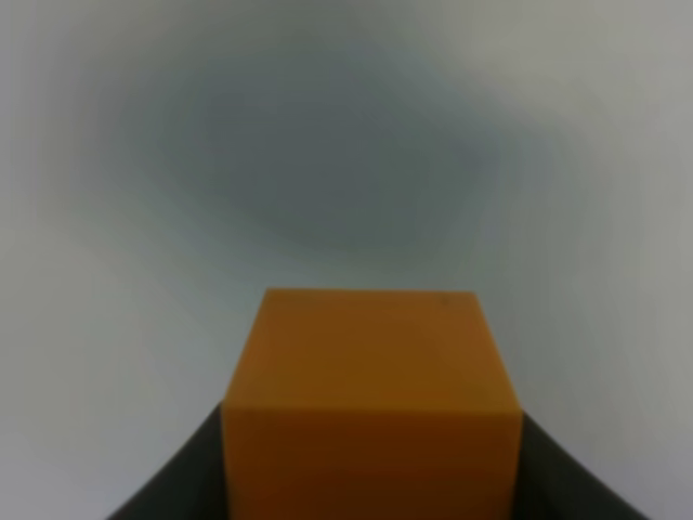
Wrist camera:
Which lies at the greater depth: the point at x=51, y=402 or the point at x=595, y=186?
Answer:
the point at x=51, y=402
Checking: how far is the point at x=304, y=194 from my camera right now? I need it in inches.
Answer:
8.5 inches
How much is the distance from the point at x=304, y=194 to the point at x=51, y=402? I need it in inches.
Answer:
5.2 inches
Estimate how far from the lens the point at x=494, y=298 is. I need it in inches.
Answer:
8.7 inches
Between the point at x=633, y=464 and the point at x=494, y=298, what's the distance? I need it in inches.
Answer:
3.3 inches
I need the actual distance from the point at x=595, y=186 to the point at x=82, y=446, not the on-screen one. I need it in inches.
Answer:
8.4 inches
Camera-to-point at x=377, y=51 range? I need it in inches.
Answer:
7.7 inches
